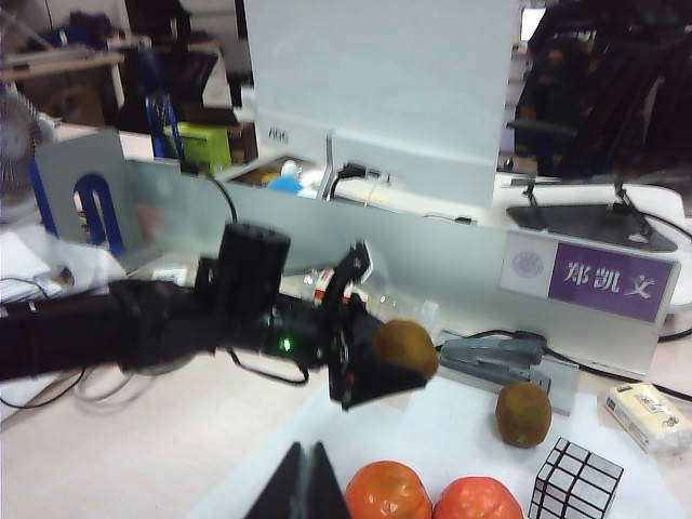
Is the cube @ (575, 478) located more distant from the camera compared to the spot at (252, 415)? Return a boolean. false
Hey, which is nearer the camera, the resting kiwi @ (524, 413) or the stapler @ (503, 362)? the resting kiwi
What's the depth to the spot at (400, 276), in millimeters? about 731 mm
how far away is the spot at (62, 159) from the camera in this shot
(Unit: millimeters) about 777 mm
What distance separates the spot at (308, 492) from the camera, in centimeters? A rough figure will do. about 9 cm
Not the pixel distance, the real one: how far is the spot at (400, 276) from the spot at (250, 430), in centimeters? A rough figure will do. about 31 cm
